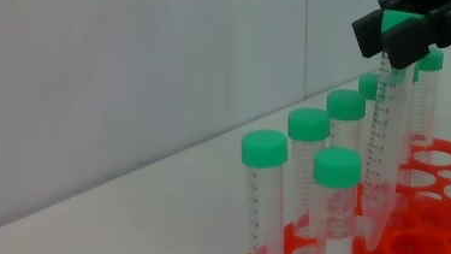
From the viewpoint of this photo, the green cap at (x=336, y=164) is twelve inches away.
Looking through the camera, the test tube at (x=263, y=146) is about thirteen inches away.
